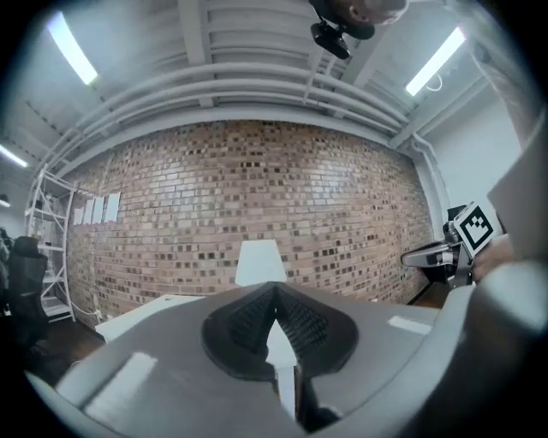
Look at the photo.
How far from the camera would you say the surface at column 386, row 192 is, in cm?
128.8 centimeters.
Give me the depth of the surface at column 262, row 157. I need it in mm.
1080 millimeters.
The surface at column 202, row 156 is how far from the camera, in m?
0.994 meters.
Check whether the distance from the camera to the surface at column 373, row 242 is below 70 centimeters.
No.
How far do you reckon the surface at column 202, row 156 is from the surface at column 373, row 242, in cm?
181.4 centimeters.
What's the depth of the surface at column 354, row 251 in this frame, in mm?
1037 millimeters.
